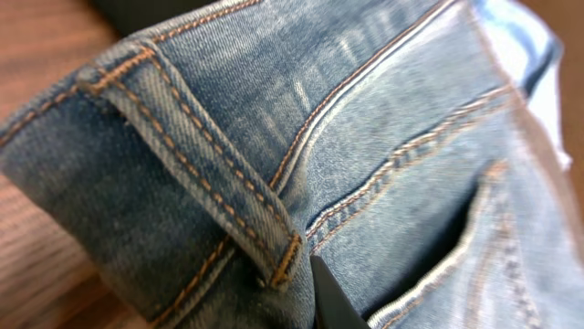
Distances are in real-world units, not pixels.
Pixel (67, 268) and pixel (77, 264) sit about 0.3 cm from each other.
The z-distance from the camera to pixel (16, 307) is 8.7 cm.
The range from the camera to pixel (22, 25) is 10.2 cm.
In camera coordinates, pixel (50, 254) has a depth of 9.3 cm.
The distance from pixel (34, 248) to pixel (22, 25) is 7.6 cm.
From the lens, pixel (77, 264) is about 9.6 cm away.
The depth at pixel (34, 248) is 9.1 cm.
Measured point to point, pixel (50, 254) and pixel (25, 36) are 7.5 cm apart.
